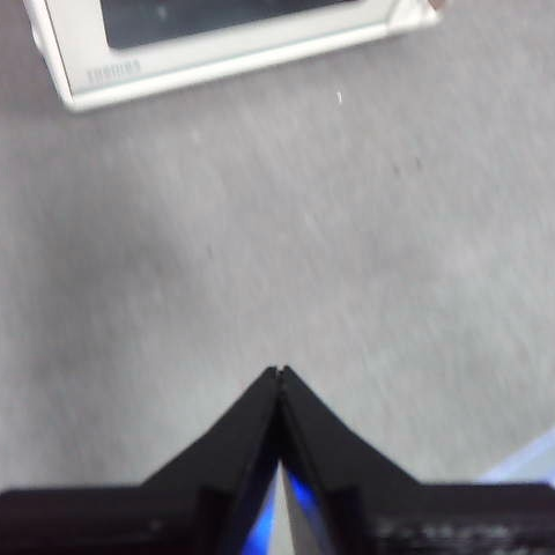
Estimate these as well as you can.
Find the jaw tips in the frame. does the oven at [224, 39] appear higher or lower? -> higher
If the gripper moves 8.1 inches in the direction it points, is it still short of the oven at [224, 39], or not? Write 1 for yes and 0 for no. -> 1
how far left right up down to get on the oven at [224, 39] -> 1.7 inches left, 4.0 inches up
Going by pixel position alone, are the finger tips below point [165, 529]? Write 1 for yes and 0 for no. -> 0
